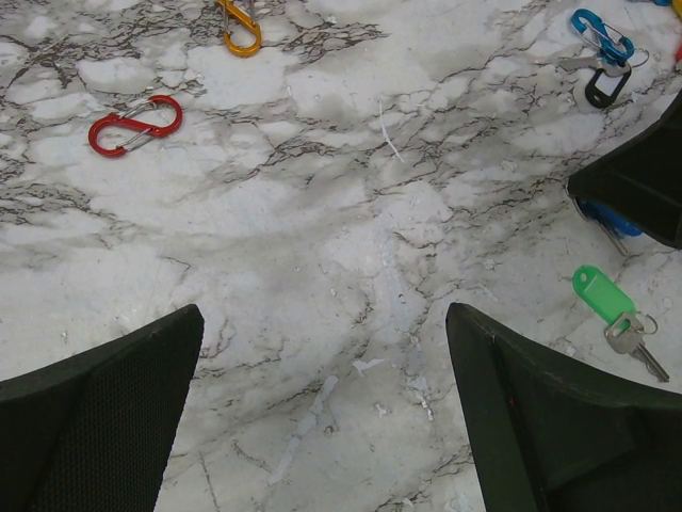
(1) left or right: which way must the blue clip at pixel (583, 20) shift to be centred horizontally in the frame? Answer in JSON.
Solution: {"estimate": "left"}
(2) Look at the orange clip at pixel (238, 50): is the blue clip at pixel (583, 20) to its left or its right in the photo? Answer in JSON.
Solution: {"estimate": "right"}
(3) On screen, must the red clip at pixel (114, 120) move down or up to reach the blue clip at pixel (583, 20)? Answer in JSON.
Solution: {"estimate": "up"}
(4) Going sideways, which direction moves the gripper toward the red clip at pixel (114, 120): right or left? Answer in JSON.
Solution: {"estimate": "left"}
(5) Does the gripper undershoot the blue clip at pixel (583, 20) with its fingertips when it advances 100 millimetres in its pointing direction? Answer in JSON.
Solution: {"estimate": true}
